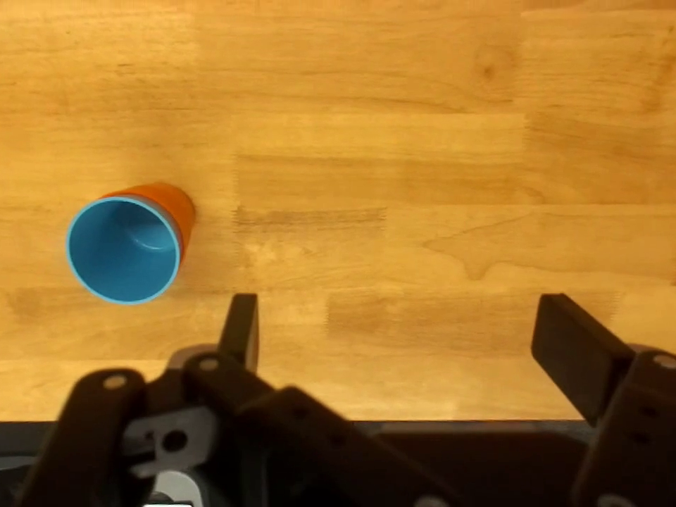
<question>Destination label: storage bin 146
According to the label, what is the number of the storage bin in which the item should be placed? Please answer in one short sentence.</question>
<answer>The item should be placed in storage bin 146.</answer>
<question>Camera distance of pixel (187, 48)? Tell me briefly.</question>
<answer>Around 401 millimetres.</answer>
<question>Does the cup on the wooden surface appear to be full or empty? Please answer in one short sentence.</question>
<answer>The cup appears to be empty.</answer>
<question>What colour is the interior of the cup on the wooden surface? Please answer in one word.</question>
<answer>Blue</answer>
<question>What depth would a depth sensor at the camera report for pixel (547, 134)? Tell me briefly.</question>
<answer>Depth: 437 millimetres.</answer>
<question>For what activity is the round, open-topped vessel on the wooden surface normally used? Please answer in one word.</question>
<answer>Drinking</answer>
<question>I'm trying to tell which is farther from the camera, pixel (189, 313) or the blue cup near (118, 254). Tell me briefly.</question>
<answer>That would be pixel (189, 313).</answer>
